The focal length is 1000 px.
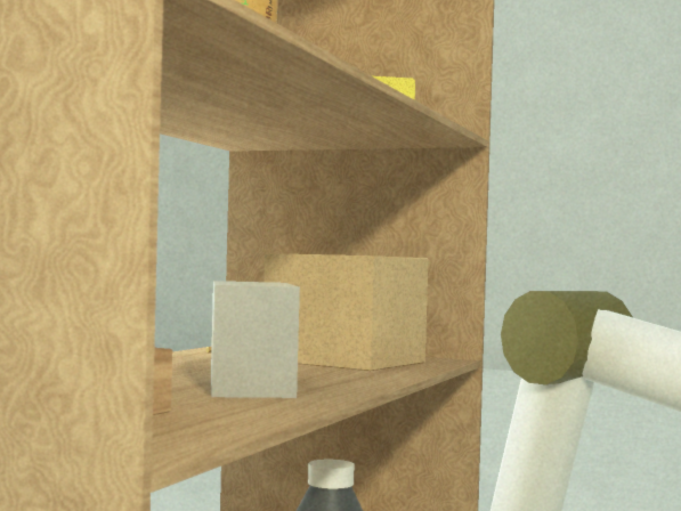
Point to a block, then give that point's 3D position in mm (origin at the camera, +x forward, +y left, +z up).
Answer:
(254, 339), at (549, 47, -46)

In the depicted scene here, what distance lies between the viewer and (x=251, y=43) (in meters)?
0.45

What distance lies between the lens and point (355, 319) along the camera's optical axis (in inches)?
27.88

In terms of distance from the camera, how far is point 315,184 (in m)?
0.86

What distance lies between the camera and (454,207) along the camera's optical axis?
813 millimetres

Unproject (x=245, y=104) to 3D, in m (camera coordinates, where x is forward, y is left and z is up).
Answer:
(0.619, 0.059, 0.093)

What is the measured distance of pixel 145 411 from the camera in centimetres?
33.6

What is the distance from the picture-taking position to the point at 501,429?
2.66 meters

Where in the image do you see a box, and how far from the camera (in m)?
(356, 308), 0.708 m

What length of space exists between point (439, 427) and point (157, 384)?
384 mm

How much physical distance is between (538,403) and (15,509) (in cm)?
63.0

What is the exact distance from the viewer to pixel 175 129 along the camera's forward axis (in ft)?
2.46

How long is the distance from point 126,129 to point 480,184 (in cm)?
50.2

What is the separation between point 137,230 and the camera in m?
0.34

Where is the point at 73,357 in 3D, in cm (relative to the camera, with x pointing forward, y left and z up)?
(34.6, 9.3, -3.6)
